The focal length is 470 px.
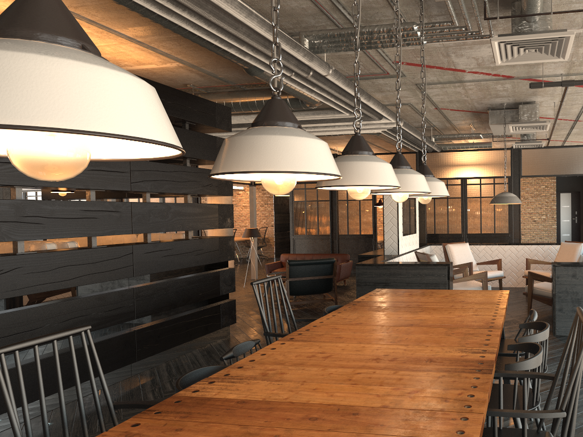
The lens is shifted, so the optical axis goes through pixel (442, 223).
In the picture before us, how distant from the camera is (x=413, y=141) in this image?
8.41m

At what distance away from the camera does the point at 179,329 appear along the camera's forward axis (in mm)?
4814

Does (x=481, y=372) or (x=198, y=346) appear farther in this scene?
(x=198, y=346)

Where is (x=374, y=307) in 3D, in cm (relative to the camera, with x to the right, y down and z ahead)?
(-47, 59, 331)

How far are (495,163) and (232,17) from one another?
702 centimetres

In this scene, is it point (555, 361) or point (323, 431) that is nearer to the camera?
point (323, 431)

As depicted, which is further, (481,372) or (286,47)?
(286,47)

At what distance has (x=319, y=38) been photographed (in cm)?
385

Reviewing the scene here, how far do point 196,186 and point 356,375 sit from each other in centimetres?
404

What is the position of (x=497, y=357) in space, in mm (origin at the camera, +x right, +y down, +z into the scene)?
(379, 901, 3175)

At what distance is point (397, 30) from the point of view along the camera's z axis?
264 cm

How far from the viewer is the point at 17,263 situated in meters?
3.30

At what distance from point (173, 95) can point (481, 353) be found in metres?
4.30

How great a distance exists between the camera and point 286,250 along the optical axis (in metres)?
16.5

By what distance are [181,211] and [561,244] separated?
584 cm

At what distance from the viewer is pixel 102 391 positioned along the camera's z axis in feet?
12.9

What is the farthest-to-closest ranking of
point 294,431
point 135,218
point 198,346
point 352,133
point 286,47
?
point 352,133 → point 198,346 → point 135,218 → point 286,47 → point 294,431

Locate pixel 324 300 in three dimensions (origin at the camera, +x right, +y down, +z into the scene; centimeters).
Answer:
(-179, 118, 724)

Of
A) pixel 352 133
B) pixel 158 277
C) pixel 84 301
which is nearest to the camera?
pixel 84 301

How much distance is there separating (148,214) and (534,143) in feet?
21.7

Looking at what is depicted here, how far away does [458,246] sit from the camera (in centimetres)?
827

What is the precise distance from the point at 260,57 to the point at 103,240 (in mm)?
3342

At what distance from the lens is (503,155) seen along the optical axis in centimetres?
967
